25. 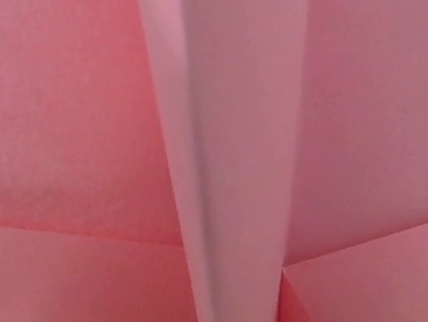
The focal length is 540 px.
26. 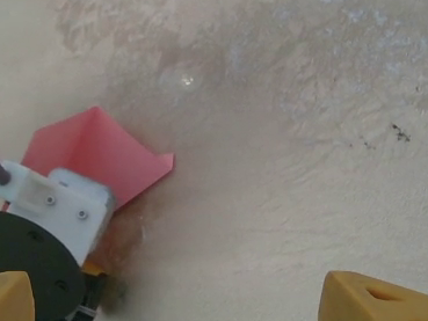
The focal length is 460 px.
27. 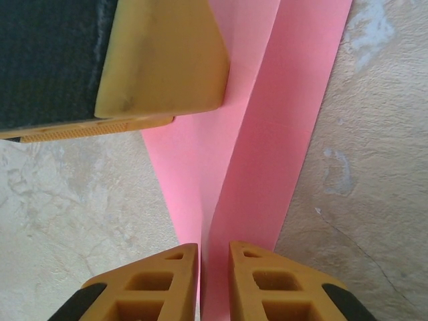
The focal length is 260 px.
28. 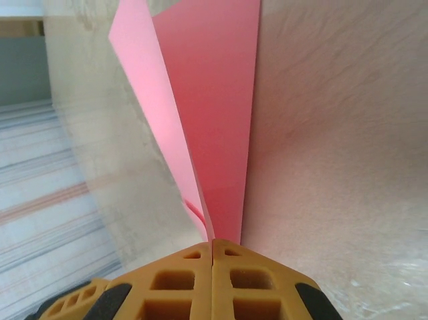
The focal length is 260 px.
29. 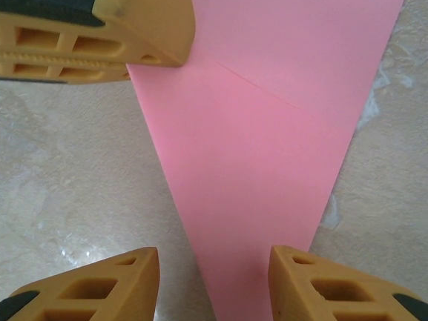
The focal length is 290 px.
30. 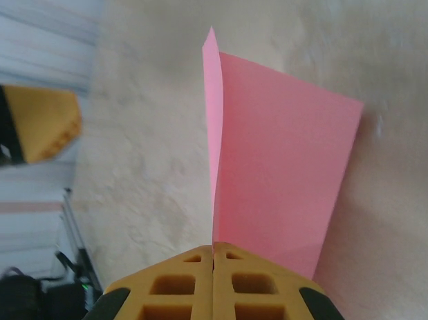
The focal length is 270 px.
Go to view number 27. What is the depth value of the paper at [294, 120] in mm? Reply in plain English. Estimated at 84 millimetres.
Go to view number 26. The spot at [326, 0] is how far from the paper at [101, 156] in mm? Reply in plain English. Roughly 198 millimetres.
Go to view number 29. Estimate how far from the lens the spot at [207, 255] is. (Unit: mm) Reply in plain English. The spot at [207, 255] sits about 112 millimetres away.
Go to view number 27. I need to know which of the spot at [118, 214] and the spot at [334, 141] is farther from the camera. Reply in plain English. The spot at [118, 214], it's more distant.
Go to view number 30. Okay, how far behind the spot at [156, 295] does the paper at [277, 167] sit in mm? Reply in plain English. About 71 millimetres further away.
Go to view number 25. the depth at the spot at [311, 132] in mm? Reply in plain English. Approximately 88 millimetres.
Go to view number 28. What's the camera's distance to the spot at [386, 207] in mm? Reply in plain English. About 96 millimetres from the camera.
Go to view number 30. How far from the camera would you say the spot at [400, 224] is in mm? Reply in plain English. 126 millimetres from the camera.
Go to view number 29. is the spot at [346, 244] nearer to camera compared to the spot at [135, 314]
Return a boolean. false
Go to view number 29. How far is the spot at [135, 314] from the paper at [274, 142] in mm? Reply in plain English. Close to 72 millimetres.
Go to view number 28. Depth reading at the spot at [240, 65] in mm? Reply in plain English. The spot at [240, 65] sits about 128 millimetres away.
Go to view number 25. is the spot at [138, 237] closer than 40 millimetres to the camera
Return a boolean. false
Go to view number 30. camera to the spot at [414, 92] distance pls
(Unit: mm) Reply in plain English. It's roughly 124 millimetres from the lens.
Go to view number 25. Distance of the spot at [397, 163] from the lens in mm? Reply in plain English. Looks like 86 millimetres.
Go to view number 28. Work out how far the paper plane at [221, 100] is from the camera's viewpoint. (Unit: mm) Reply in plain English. It's 142 millimetres away.
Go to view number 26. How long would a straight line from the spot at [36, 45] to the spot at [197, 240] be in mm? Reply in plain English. Roughly 288 millimetres in a straight line.
